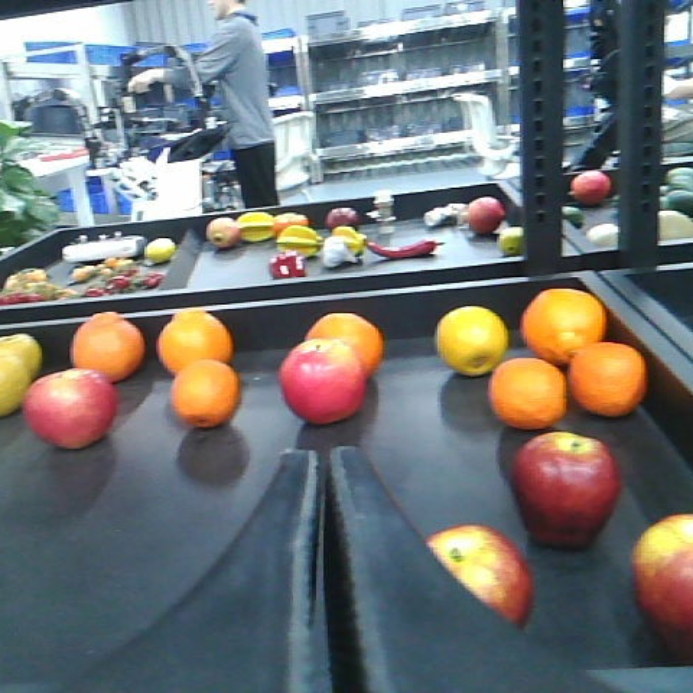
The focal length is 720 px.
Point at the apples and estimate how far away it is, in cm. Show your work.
Location: (566, 488)
Edges: (566, 433), (566, 547)
Size in pixels = 547 − 433 = 114 px
Physical size ≈ 8.4 cm
Distance from the camera = focal length × physical size / size in pixels = 720 × 8.4 / 114 = 53.1 cm
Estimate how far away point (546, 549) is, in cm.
55.2
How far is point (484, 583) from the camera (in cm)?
41.9
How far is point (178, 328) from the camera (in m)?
0.945
